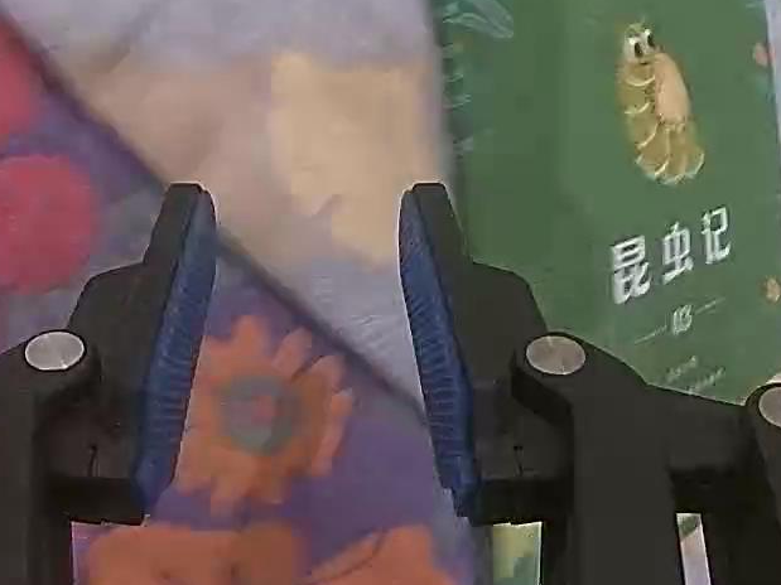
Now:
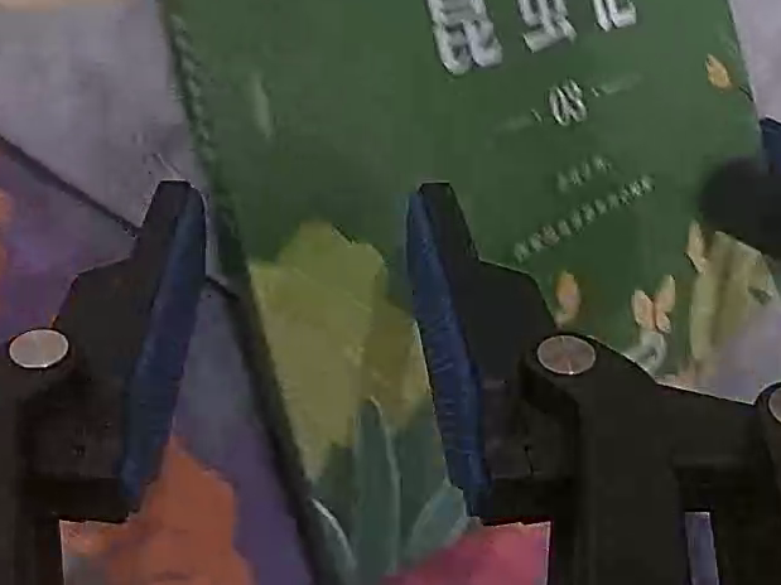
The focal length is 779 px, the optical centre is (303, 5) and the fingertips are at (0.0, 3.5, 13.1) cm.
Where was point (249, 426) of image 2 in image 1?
[469, 539]
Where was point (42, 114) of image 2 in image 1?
[379, 335]
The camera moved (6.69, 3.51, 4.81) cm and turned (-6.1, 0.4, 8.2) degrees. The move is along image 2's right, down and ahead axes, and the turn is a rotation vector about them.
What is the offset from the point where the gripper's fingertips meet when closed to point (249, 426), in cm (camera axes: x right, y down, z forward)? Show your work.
Same point in image 1: (469, 539)
Lens distortion: too large to triangulate
Depth by eye: about 12.5 cm
Right of the camera: about -1.0 cm
Down from the camera: about 7.6 cm
Offset = (right, down, depth) - fingertips = (-1.0, 7.6, 12.5) - (0.0, 3.5, 13.1) = (-1.0, 4.1, -0.6) cm
Between the fingers? no
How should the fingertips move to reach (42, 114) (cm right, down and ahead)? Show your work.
Same point in image 1: (379, 335)
Lens distortion: noticeable, but triangulation still works here
Without the rotation = (379, 335) rotated by (6.1, -0.4, -8.2) degrees = (410, 228)
Disparity in x = 410 - 42 = 368 px
Pixels from centre = 410 - 303 = 107 px
Depth = (focal length * move right - pixels from centre * move ahead) / disparity = (779 * 6.69 - 107 * 4.81) / 368 = (5211.51 - 514.67) / 368 = 4696.84 / 368 = 12.8 cm
Right of the camera: about -4.5 cm
Down from the camera: about 1.9 cm
Offset = (right, down, depth) - fingertips = (-4.5, 1.9, 12.8) - (0.0, 3.5, 13.1) = (-4.5, -1.6, -0.3) cm
Between the fingers? maybe
